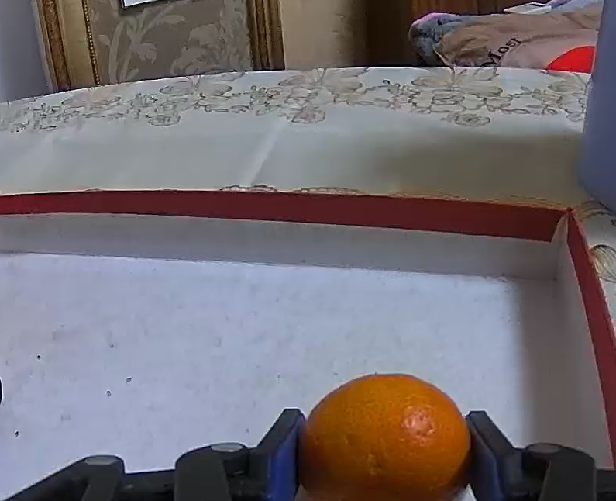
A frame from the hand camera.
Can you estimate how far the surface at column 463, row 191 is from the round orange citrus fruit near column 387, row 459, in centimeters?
About 22.4 centimeters.

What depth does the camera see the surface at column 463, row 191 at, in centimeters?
About 31.0 centimeters.

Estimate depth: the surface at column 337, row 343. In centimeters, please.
About 21.3 centimeters.

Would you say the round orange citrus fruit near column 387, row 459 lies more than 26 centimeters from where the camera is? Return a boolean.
False

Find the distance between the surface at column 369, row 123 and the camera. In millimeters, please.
About 404 millimeters.

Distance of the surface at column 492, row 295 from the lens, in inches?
About 8.9 inches.

